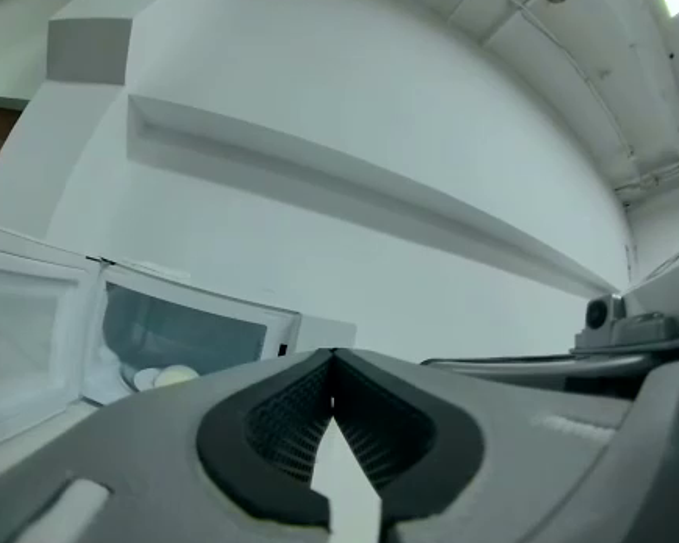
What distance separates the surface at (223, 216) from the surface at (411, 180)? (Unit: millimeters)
632 millimetres
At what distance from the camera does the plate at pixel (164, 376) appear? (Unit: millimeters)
356 millimetres
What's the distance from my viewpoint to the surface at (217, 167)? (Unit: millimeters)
682 millimetres
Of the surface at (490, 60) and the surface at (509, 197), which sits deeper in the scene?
the surface at (490, 60)
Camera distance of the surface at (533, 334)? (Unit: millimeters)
1137 millimetres
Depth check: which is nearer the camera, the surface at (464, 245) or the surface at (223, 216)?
the surface at (223, 216)
